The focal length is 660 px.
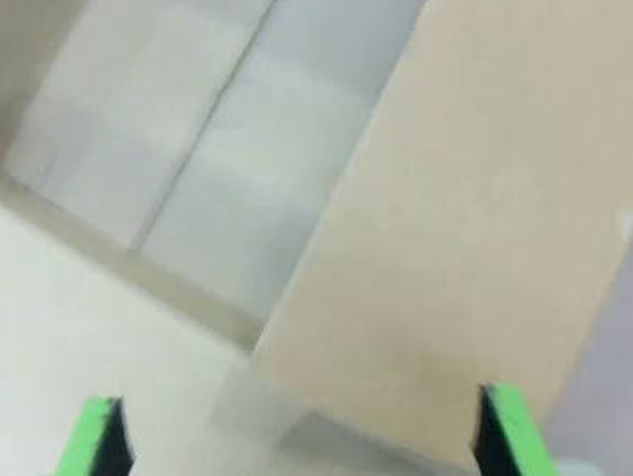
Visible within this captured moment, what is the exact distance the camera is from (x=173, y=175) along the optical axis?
0.390m

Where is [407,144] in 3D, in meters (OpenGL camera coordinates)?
(0.034, 0.035, -0.243)

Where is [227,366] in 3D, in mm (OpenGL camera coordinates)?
(-38, -55, -277)

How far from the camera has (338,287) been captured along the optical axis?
24.2cm

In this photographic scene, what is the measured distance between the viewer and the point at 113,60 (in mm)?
402

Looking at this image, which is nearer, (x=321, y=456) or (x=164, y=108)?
(x=321, y=456)

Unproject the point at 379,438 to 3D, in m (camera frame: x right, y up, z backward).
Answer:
(0.027, -0.084, -0.268)

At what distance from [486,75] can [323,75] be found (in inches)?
6.15

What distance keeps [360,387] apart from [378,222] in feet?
0.205

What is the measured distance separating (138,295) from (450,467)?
0.155 metres

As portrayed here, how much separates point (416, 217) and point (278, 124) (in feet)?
0.539

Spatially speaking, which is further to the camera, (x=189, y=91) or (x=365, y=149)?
(x=189, y=91)

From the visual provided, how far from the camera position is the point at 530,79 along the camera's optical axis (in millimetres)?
248

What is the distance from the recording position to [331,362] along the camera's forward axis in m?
0.242

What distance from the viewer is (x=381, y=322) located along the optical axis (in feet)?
0.802

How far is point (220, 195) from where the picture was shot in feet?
1.268

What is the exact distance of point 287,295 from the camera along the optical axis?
24.0 centimetres

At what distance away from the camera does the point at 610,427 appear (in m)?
0.353

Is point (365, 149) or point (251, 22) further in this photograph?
point (251, 22)

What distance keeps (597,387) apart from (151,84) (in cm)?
32.7

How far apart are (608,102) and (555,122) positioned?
28 mm
